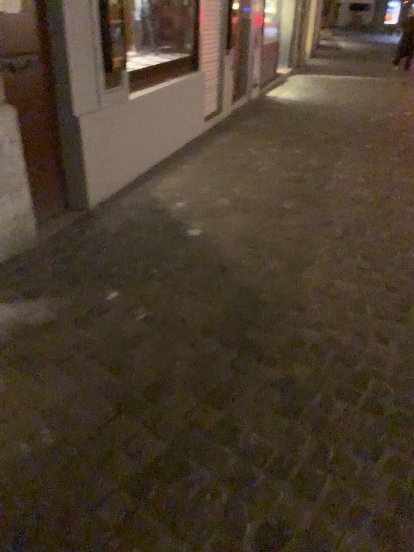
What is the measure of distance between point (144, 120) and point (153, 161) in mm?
409

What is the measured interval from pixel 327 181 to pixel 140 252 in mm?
2163

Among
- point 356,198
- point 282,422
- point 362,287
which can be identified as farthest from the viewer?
point 356,198

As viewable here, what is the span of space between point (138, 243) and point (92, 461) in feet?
5.09

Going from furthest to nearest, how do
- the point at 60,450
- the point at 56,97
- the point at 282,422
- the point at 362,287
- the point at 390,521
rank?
the point at 56,97 → the point at 362,287 → the point at 282,422 → the point at 60,450 → the point at 390,521

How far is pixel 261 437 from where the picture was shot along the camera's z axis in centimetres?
160

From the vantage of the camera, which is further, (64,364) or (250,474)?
(64,364)

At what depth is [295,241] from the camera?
3.00 meters

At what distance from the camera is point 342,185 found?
13.4 ft

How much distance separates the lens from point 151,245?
2.81 m

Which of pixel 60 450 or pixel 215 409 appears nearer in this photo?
pixel 60 450

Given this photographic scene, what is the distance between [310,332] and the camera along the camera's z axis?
2.14 meters

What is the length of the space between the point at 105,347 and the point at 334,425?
969mm

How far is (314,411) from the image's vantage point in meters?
1.72

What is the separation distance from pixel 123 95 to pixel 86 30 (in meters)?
0.57

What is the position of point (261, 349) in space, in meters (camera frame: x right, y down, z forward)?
(0.24, 0.35, 2.03)

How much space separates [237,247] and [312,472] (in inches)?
62.6

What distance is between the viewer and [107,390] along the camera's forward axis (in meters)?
1.75

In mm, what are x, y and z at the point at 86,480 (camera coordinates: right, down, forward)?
(-368, 648, 1420)

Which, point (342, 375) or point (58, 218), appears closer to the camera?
point (342, 375)

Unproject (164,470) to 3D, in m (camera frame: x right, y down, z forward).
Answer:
(-0.13, 0.64, 1.47)

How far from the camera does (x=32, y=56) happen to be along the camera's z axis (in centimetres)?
259

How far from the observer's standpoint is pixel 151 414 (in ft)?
5.46
